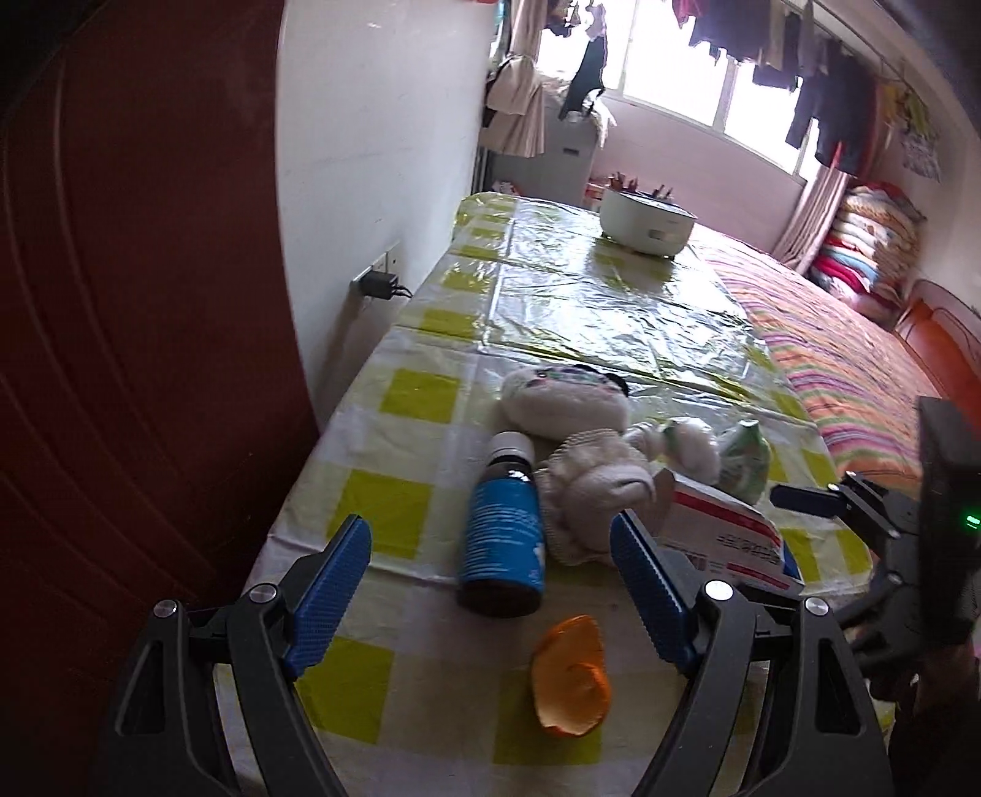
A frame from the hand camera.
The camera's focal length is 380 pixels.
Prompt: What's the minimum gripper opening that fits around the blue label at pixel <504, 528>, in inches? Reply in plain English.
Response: The blue label at pixel <504, 528> has a width of 1.5 inches.

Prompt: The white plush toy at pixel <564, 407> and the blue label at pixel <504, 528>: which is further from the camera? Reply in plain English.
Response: Of the white plush toy at pixel <564, 407> and the blue label at pixel <504, 528>, the one farther from the camera is the white plush toy.

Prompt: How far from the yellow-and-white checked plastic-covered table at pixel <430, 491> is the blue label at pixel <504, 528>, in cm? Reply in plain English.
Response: In the real scene, the blue label at pixel <504, 528> and the yellow-and-white checked plastic-covered table at pixel <430, 491> are separated by 7.1 centimetres, point to point.

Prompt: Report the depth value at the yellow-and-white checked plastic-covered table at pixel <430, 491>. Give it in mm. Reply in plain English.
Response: The range from the camera to the yellow-and-white checked plastic-covered table at pixel <430, 491> is 230 millimetres.

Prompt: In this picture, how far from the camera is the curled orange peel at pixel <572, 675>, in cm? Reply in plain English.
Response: The depth of the curled orange peel at pixel <572, 675> is 13.8 centimetres.

